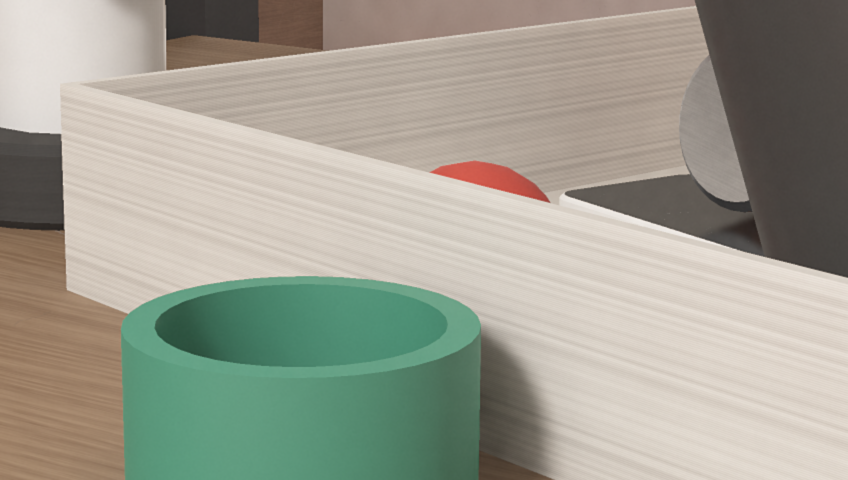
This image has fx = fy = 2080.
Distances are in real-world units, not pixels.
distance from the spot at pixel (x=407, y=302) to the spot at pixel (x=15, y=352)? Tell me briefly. Roughly 16.8 cm.
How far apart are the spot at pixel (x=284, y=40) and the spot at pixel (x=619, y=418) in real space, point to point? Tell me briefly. ~351.6 cm
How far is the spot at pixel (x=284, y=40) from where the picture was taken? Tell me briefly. Depth: 401.9 cm.
